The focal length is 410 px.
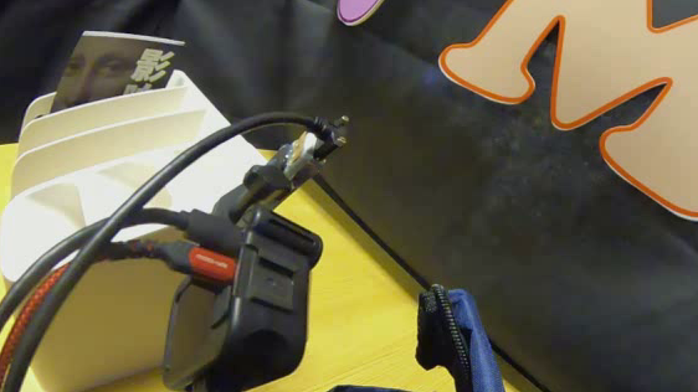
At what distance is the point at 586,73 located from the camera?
14.36 inches

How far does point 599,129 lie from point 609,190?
82 mm

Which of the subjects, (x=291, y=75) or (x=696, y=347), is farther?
(x=291, y=75)

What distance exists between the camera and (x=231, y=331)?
141 mm

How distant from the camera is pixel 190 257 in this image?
6.34 inches

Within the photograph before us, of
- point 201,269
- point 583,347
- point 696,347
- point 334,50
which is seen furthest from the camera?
point 334,50

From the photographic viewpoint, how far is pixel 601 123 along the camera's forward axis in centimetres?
36.9

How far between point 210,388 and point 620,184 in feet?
1.435

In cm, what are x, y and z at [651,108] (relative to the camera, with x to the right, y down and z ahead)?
(29.6, -12.4, 32.4)

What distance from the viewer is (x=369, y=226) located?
0.693m

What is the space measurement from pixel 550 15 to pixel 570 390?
56.8 centimetres

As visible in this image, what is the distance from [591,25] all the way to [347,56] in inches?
14.46

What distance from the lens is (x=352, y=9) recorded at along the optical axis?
57.1 centimetres

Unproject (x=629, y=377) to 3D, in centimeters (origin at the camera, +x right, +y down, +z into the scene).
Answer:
(34.8, 26.4, 36.7)

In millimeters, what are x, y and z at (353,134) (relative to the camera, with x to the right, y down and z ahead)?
(2, -113, 657)

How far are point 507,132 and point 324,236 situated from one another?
0.340 m

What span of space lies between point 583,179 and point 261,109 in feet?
1.917

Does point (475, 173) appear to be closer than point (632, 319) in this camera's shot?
No

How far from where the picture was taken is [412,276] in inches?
26.33

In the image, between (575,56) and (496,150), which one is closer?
(575,56)

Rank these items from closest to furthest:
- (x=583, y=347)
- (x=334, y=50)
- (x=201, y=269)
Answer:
(x=201, y=269) < (x=583, y=347) < (x=334, y=50)

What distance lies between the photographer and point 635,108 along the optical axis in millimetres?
337

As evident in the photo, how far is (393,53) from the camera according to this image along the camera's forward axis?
1.867 feet
